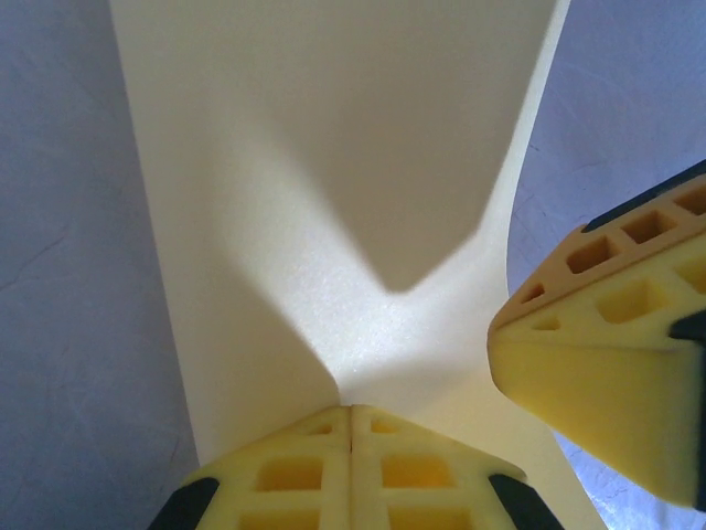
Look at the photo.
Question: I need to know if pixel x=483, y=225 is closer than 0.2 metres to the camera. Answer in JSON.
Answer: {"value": true}

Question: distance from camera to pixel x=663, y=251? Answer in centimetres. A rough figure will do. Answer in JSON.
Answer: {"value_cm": 8}

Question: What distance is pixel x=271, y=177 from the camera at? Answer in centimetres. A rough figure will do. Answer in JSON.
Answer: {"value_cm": 8}

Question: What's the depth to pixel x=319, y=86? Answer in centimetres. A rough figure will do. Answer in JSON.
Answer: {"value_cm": 8}

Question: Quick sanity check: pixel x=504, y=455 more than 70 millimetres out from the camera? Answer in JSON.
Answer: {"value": true}

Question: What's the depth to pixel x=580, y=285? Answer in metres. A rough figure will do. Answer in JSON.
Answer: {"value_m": 0.09}

